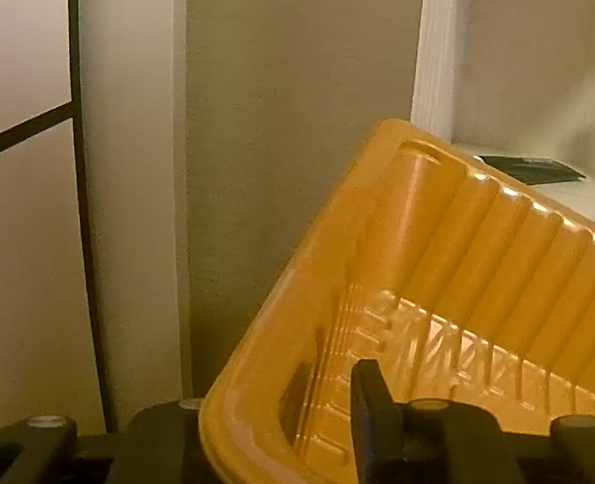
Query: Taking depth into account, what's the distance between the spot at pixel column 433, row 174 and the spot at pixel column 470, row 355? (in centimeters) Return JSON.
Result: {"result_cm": 7.7}
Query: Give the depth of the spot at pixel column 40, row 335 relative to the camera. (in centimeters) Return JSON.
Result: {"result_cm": 39.8}
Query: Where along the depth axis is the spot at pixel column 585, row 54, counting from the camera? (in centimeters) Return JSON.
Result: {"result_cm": 34.8}
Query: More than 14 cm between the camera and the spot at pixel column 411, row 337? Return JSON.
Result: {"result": true}
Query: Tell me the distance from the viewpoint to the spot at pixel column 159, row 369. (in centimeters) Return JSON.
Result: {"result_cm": 47.4}
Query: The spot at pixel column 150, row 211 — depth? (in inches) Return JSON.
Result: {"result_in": 16.8}
